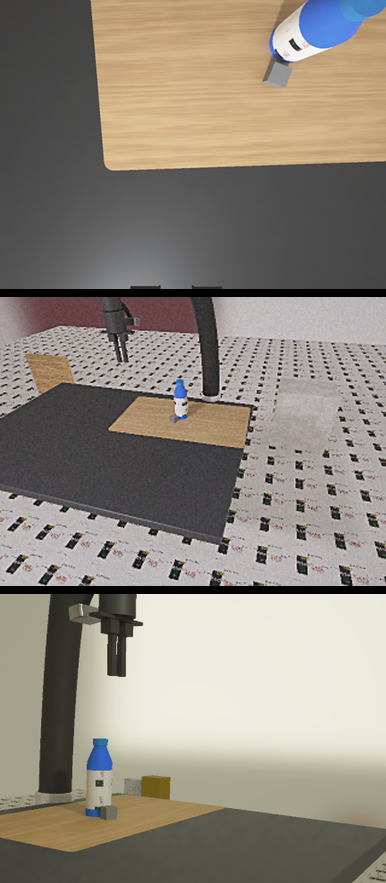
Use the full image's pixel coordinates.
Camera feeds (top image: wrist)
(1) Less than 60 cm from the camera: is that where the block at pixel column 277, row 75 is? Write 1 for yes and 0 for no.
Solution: 1
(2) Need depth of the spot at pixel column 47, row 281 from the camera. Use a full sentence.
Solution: The distance from the camera to the spot at pixel column 47, row 281 is 38.9 cm.
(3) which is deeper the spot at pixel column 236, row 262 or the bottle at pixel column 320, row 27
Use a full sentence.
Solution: Ranking the spot at pixel column 236, row 262 and the bottle at pixel column 320, row 27 by depth, the farther comes out as the spot at pixel column 236, row 262.
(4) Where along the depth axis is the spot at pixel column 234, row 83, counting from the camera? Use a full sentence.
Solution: From the viewpoint of this photo, the spot at pixel column 234, row 83 is 35.1 cm away.
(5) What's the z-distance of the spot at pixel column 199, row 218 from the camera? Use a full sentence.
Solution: The distance between the lens and the spot at pixel column 199, row 218 is 37.9 cm.
